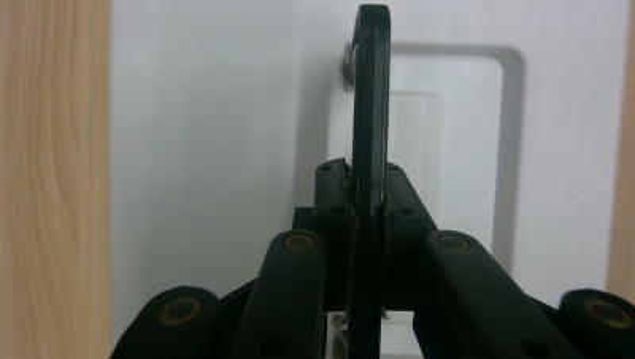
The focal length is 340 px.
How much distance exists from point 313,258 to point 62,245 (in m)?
0.292

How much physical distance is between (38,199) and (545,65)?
398mm

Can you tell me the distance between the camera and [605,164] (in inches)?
9.62

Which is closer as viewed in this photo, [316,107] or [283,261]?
[283,261]

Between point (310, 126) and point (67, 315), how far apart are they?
0.823 feet

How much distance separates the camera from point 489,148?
0.249m

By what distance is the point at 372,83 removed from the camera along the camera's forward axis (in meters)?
0.089

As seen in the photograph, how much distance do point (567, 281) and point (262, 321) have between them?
28.5cm

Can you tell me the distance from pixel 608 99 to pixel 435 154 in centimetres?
13.1

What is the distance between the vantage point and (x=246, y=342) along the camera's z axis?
50mm

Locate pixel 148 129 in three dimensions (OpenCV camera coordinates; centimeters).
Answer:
(-13.0, -3.9, 26.5)

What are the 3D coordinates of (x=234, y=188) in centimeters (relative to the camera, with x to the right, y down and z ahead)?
(-6.3, 0.7, 26.3)

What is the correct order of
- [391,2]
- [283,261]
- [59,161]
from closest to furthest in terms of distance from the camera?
[283,261] < [391,2] < [59,161]

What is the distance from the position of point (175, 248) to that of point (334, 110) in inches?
6.42

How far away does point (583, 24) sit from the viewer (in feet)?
0.775

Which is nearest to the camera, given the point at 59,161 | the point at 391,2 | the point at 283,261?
the point at 283,261

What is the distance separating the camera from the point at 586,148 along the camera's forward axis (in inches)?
9.61

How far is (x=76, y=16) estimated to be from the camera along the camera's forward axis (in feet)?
0.864

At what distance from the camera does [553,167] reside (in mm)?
247

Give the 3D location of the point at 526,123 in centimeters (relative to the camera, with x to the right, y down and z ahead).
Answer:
(15.1, -4.1, 24.5)

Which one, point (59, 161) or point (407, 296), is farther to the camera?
point (59, 161)

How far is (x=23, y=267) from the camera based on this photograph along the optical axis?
11.04 inches

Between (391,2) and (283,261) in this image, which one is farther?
(391,2)
